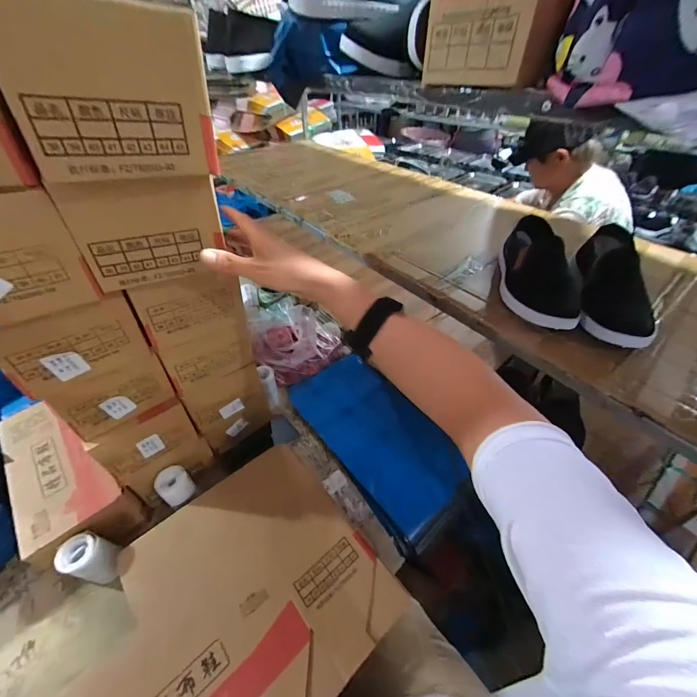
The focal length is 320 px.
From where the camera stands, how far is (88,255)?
1.006 feet

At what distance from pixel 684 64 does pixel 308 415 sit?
70.5 centimetres

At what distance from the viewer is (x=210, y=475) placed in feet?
2.151

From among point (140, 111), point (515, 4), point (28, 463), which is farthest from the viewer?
point (28, 463)

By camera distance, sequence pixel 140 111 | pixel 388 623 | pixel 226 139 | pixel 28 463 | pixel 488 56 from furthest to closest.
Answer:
pixel 226 139 → pixel 28 463 → pixel 388 623 → pixel 488 56 → pixel 140 111

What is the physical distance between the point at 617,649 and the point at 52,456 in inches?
29.99

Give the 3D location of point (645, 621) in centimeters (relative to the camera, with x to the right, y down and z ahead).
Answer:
(14.1, 12.9, 15.3)

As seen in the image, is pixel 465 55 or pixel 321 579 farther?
pixel 321 579

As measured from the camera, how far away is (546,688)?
0.211 m

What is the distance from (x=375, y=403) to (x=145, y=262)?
1.597ft

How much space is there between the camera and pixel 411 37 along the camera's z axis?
424mm

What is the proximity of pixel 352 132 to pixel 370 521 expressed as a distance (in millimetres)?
2440

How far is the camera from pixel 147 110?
0.248 metres

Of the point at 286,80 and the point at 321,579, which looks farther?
the point at 286,80

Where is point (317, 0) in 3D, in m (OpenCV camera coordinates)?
(-0.048, -0.534, 0.496)

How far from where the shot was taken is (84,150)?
0.243 meters

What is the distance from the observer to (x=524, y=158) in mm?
1096

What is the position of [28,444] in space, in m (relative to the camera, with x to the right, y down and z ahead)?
(-0.567, 0.170, 0.572)

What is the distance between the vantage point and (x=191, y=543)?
50.9 cm

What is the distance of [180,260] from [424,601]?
1144mm

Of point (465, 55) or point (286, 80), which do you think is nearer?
point (465, 55)

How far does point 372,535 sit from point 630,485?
63.1 centimetres

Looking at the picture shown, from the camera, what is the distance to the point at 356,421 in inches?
27.57
